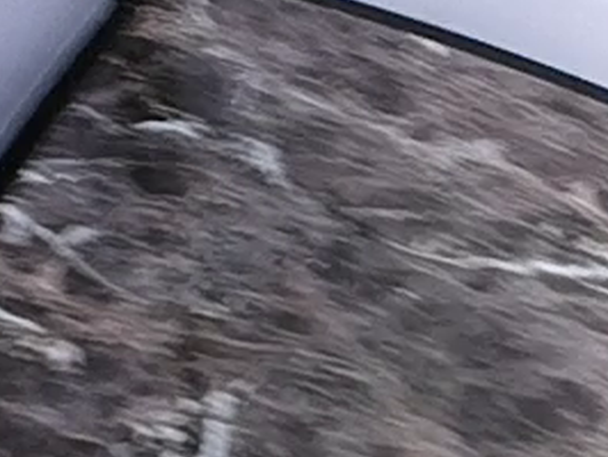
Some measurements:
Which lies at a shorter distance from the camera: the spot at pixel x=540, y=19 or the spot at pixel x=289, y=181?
spot at pixel x=289, y=181
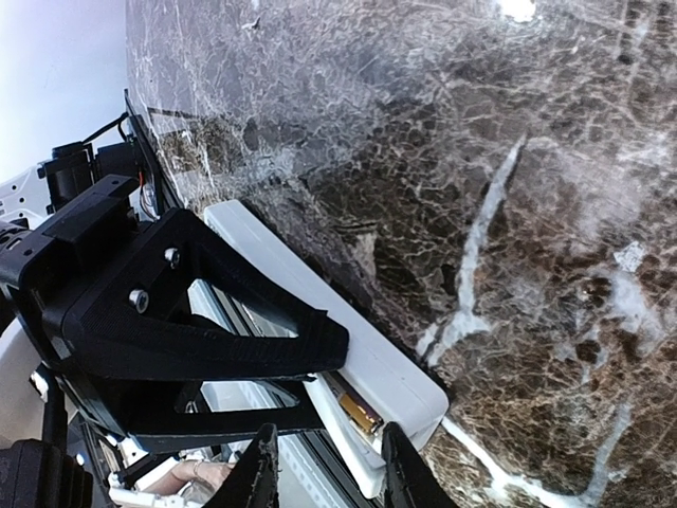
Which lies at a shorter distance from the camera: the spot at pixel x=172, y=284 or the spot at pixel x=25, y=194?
spot at pixel x=172, y=284
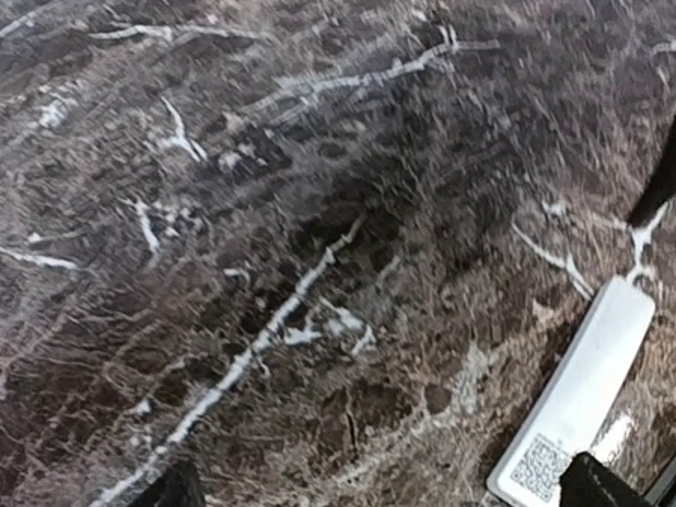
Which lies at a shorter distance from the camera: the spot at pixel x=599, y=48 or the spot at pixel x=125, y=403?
spot at pixel x=125, y=403
